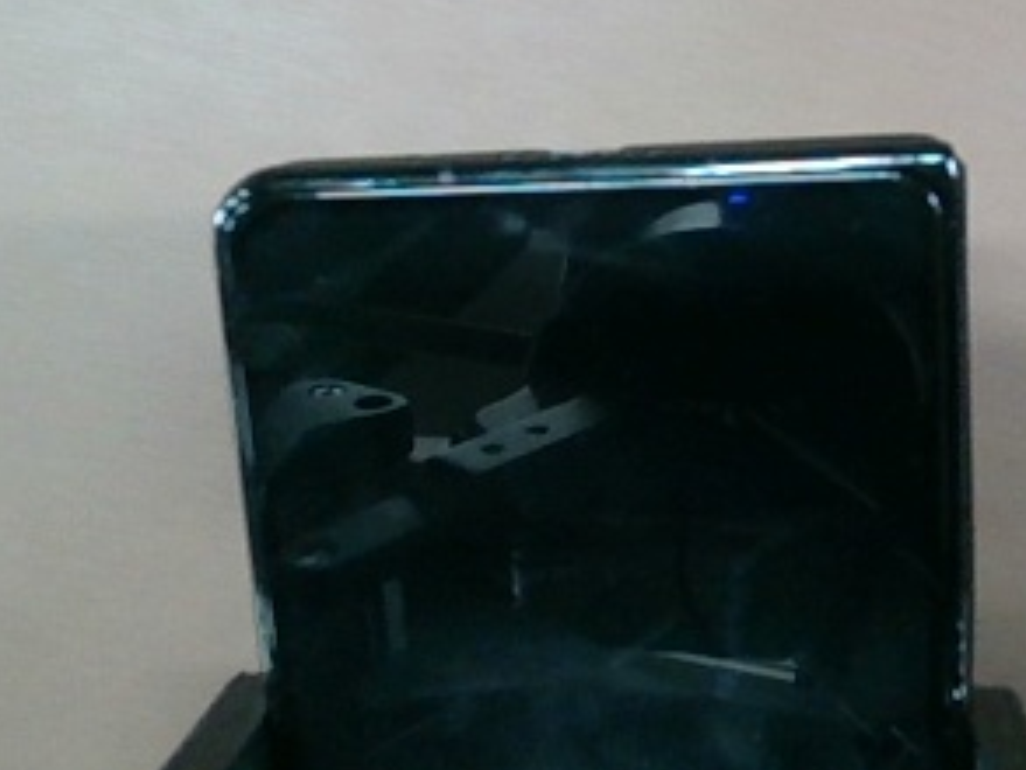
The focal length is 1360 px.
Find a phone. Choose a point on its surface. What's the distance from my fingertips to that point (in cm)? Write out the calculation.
Where the fingertips would meet: pixel (626, 734), depth ≈ 16.4 cm
Phone: pixel (611, 477), depth ≈ 12.5 cm
Ahead = object depth - fingertip depth = 12.5 - 16.4 = -3.9 cm
Right of the fingertips ≈ 0.1 cm
Down from the fingertips ≈ -3.9 cm
Distance = √(ahead² + right² + down²) = √((-3.9)² + 0.1² + (-3.9)²) = 5.5 cm
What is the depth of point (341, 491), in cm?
12.8
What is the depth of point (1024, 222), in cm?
21.3
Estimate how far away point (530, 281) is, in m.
0.123
